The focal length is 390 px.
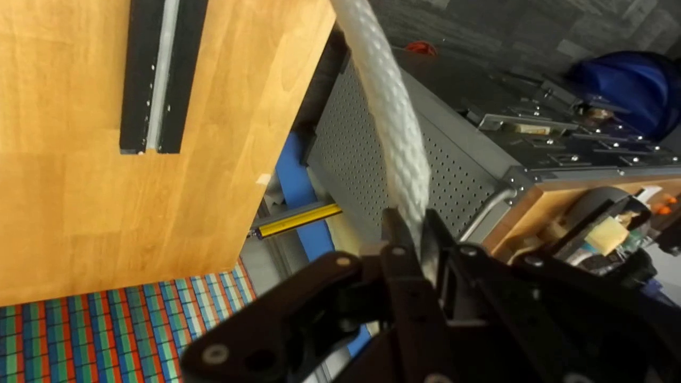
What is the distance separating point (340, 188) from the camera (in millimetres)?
1444

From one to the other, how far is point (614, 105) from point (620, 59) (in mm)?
405

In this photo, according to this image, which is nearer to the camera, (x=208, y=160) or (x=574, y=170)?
(x=208, y=160)

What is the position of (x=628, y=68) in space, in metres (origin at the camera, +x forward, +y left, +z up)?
(2.433, -1.780, 0.778)

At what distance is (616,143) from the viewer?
1.484m

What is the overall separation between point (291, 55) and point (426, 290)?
1.690ft

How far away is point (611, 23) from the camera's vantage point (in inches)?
94.57

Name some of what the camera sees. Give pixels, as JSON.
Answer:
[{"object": "rope", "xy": [395, 122]}]

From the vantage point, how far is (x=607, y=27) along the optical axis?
2416 mm

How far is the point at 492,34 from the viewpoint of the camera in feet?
6.303

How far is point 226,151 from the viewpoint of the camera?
2.004 ft

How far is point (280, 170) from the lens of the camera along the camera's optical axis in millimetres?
1617

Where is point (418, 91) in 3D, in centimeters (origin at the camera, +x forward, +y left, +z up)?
(112.2, -21.9, 29.5)

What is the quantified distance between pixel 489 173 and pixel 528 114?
17.45 inches

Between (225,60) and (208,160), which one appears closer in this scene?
(225,60)

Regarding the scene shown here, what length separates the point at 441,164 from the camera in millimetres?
1056

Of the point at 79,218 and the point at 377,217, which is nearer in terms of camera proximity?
the point at 79,218

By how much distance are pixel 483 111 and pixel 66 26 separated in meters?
0.936
